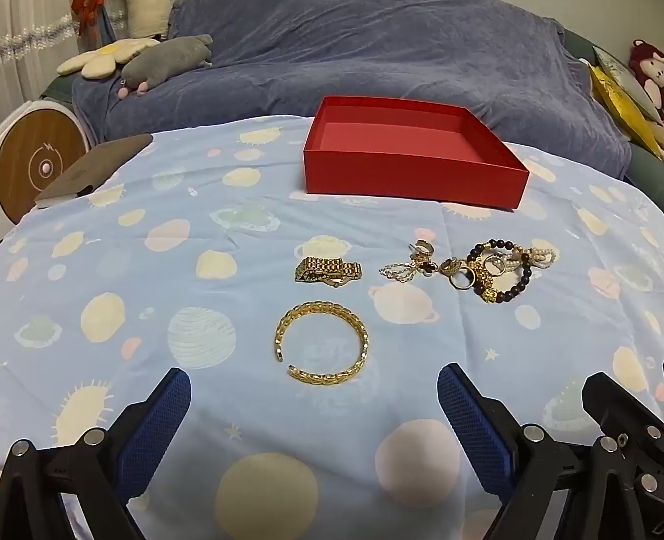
1. For this image, determine the depth of the spot at (463, 203). I need it in mm. Roughly is fine. Digits only.
309
2. For this image, determine the depth of the spot at (94, 314). I need it in mm. Roughly is fine. Digits only.
197
3. For this image, determine the depth of the spot at (395, 483). I need it in mm. Roughly is fine. Digits only.
126
4. For this image, determine the depth of the spot at (418, 387). I need it in mm. Roughly is fine. Digits only.
167
